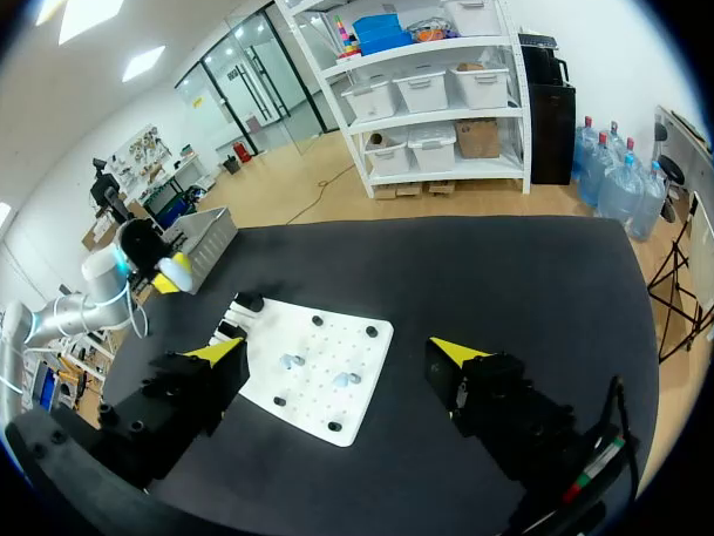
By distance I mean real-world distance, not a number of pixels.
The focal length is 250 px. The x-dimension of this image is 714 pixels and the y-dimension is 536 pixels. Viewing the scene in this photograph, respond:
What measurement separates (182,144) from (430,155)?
174.48 inches

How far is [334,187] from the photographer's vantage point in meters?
2.125

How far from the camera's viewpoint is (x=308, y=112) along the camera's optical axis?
10.190 feet

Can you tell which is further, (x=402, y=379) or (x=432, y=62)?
(x=432, y=62)

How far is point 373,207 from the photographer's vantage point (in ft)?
5.751

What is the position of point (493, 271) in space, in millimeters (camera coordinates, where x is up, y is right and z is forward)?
(-6, 178, 290)

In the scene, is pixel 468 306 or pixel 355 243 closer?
pixel 468 306

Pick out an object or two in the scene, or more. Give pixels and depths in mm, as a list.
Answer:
- board [308,371]: 286 mm

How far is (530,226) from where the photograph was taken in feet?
1.000

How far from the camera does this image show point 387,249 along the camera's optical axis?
382 millimetres

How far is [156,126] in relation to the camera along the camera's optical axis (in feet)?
8.914

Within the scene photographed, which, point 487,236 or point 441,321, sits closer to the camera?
point 441,321

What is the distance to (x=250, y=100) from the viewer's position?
312.4 cm

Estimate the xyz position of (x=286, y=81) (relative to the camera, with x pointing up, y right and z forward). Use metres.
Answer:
(2.651, -0.977, 2.692)

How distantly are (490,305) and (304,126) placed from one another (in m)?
3.878

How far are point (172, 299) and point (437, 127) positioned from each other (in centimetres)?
167.5

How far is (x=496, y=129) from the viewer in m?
1.193

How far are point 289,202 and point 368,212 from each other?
3.074ft
